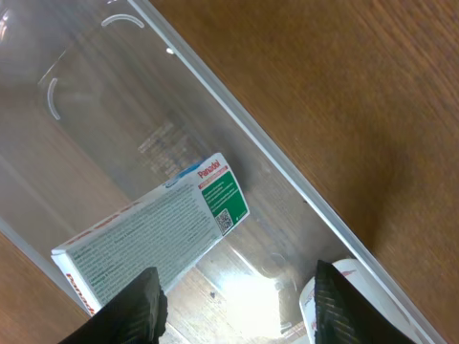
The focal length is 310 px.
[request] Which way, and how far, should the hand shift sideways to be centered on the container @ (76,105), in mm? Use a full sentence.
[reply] The side-to-side move that centers the gripper on the container @ (76,105) is 117 millimetres left.
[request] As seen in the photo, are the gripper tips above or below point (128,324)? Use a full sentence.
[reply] In the photo, the gripper tips are above point (128,324).
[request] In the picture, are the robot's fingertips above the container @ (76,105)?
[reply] No.
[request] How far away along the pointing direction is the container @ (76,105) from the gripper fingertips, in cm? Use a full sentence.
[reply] Looking down the gripper's axis, the fingertips are behind the container @ (76,105) by 17.0 centimetres.
